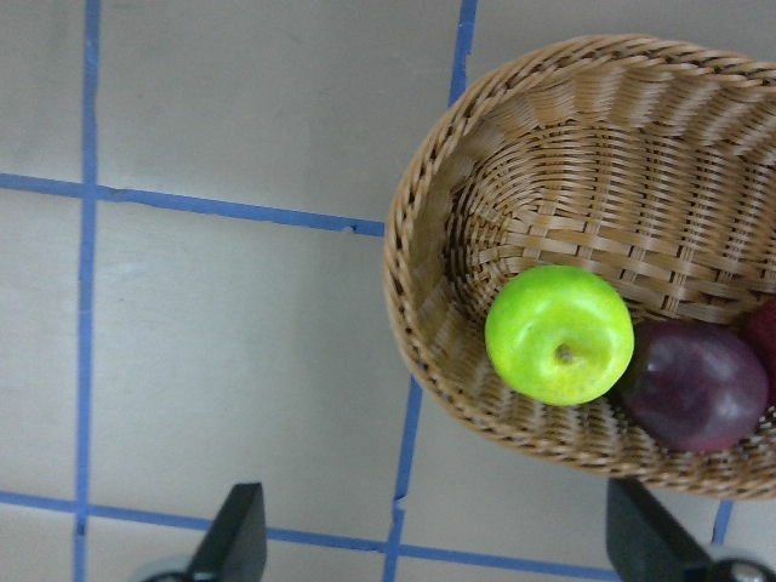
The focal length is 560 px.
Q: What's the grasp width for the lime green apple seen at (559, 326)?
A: Probably around 8.2 centimeters.
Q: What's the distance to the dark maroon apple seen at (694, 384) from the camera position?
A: I'd estimate 31.7 centimeters.
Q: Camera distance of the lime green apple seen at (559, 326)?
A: Approximately 31.2 centimeters.
